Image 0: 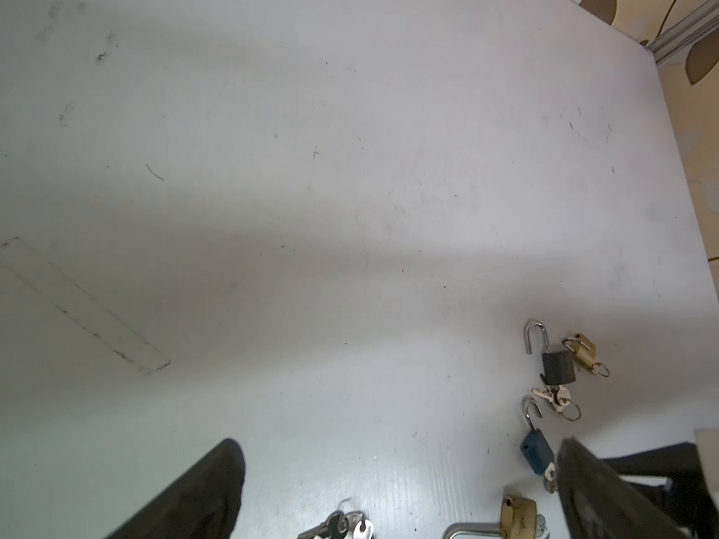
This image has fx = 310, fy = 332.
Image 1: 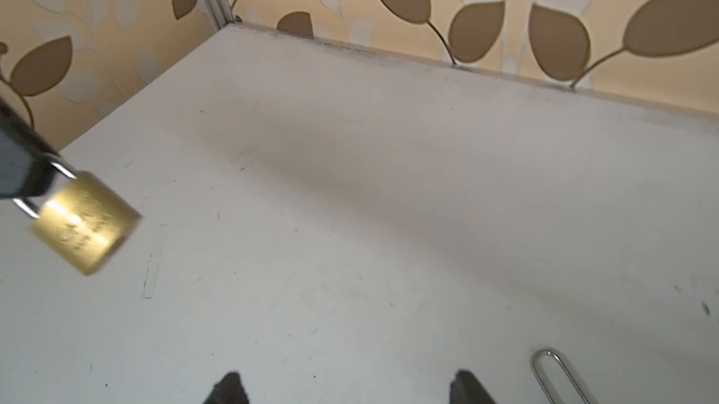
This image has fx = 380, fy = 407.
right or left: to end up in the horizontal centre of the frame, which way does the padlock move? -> Right
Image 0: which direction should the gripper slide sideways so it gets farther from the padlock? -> Left
